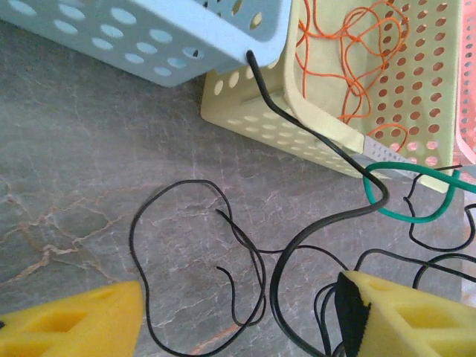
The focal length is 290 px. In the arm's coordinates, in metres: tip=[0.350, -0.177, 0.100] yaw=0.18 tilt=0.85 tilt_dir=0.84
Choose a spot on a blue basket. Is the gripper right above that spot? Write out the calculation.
Blue basket: at (166, 41)
Where the gripper would land: (134, 247)
Error right in the picture ≈ -0.009 m, ignoring height (the point only appears right of the landing spot because of the viewpoint)
Error up in the picture ≈ 0.090 m
Picture right, in the arm's axes = (cos(yaw), sin(yaw)) = (cos(0.18), sin(0.18)) = (0.984, 0.179)
Picture up, in the arm's axes = (-sin(yaw), cos(yaw)) = (-0.179, 0.984)
Move = error right × picture right + error up × picture up = -0.009 × (0.984, 0.179) + 0.090 × (-0.179, 0.984) = (-0.025, 0.087) m
Goal = tip + move = (0.350, -0.177) + (-0.025, 0.087) = (0.325, -0.090) m
Distance to move = √((-0.025)² + 0.087²) = 0.091 m
Lined up (within 0.02 m)? 0.091 ≥ 0.02, so no
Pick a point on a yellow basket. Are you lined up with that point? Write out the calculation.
Yellow basket: at (413, 96)
Where the gripper would land: (134, 247)
Error right in the picture ≈ 0.244 m
Error up in the picture ≈ 0.115 m
Picture right, in the arm's axes = (cos(yaw), sin(yaw)) = (cos(0.18), sin(0.18)) = (0.984, 0.179)
Picture up, in the arm's axes = (-sin(yaw), cos(yaw)) = (-0.179, 0.984)
Move = error right × picture right + error up × picture up = 0.244 × (0.984, 0.179) + 0.115 × (-0.179, 0.984) = (0.220, 0.157) m
Goal = tip + move = (0.350, -0.177) + (0.220, 0.157) = (0.570, -0.020) m
Distance to move = √(0.220² + 0.157²) = 0.270 m
Lined up (within 0.02 m)? 0.270 ≥ 0.02, so no
